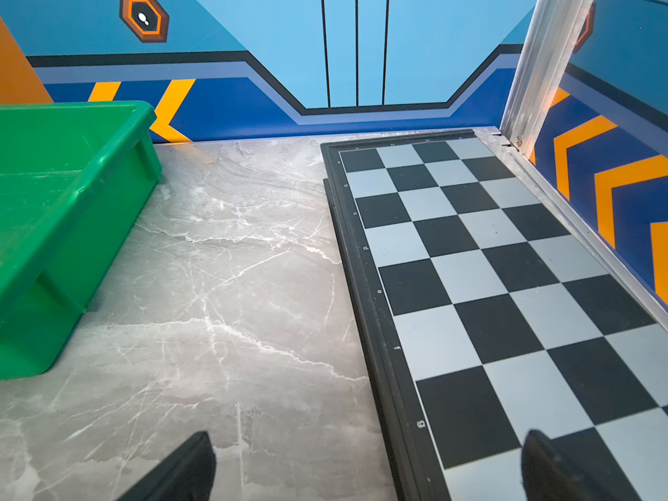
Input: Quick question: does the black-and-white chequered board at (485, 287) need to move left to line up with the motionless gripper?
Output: yes
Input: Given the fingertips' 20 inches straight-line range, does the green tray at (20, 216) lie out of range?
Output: no
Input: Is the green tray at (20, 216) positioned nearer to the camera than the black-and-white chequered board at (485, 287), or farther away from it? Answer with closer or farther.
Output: farther
